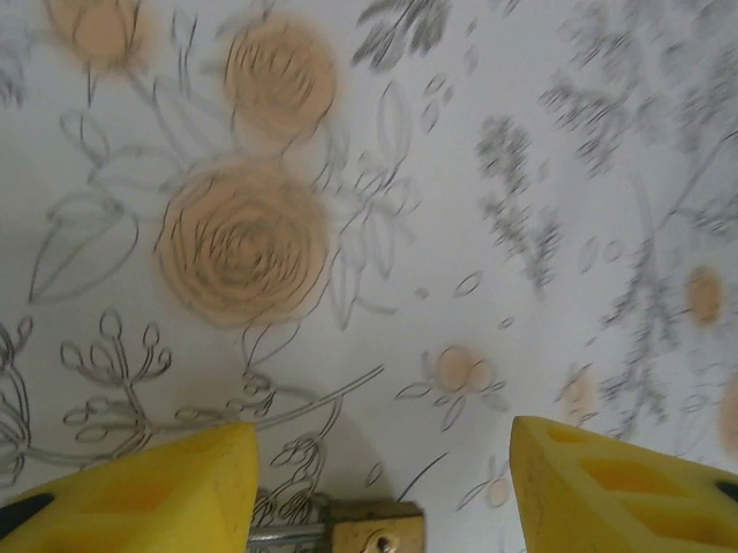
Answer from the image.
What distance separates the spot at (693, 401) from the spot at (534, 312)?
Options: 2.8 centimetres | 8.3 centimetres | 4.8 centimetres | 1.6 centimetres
8.3 centimetres

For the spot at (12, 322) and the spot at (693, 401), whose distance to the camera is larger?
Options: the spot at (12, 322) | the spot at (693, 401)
the spot at (693, 401)

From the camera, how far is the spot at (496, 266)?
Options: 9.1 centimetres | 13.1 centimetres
13.1 centimetres

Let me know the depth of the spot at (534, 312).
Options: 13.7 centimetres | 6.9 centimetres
13.7 centimetres

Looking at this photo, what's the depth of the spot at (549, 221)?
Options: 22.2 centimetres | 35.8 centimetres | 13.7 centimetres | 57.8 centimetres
13.7 centimetres

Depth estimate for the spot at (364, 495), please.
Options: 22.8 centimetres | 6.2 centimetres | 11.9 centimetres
11.9 centimetres

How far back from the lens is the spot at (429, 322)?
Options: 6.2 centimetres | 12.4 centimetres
12.4 centimetres

